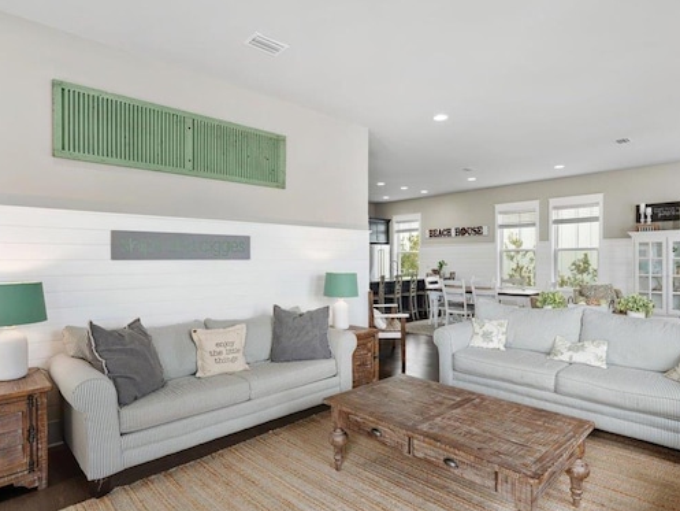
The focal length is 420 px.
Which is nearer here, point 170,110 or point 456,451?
point 456,451

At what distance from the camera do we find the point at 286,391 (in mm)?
3351

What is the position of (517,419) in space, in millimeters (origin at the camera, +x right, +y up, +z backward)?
(1019, -941, -2393)

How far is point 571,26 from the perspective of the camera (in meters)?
2.98

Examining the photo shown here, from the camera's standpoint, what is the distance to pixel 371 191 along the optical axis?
996 centimetres

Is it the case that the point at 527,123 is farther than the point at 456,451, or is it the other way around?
the point at 527,123

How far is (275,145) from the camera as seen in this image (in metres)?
4.47

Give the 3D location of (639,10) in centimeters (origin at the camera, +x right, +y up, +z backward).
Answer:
(196, 159, -278)

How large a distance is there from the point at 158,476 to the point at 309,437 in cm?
105

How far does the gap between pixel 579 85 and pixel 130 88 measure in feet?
13.0

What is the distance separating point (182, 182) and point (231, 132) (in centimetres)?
72

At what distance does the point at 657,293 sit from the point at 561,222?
2083 millimetres

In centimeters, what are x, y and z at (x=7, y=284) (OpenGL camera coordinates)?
(-194, -17, -251)

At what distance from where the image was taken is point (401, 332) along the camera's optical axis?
198 inches

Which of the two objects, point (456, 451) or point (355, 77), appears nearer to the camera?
point (456, 451)

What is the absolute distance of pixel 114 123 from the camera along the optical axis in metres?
3.41

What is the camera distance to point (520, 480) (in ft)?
5.94

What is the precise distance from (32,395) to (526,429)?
111 inches

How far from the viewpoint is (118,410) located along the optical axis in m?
2.52

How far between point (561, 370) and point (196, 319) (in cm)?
309

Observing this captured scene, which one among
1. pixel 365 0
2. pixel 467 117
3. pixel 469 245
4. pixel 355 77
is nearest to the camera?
pixel 365 0

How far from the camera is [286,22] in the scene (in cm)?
297

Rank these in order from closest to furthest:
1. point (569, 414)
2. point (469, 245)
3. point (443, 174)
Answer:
point (569, 414) < point (443, 174) < point (469, 245)
